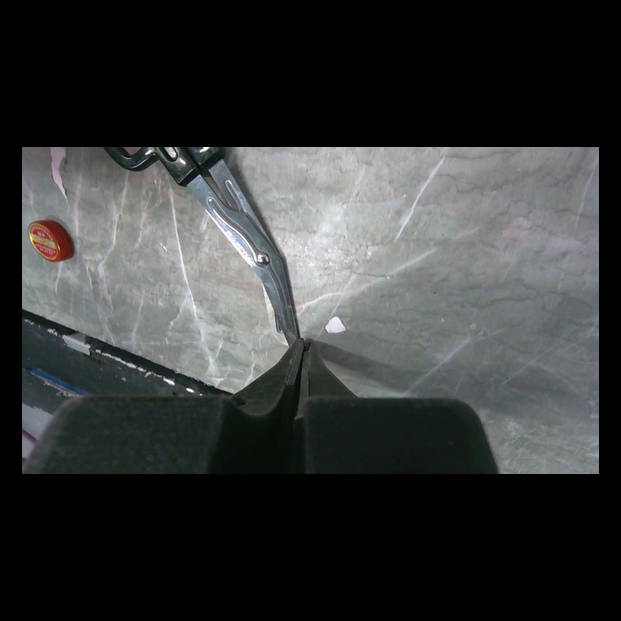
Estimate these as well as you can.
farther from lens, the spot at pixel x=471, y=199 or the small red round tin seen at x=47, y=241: The small red round tin seen at x=47, y=241
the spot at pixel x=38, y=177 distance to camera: 17.2 centimeters
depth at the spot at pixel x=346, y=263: 12.7 centimeters
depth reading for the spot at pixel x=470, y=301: 11.5 centimeters
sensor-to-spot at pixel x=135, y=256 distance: 17.1 centimeters
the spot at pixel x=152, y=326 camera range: 19.2 centimeters
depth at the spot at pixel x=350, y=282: 13.0 centimeters
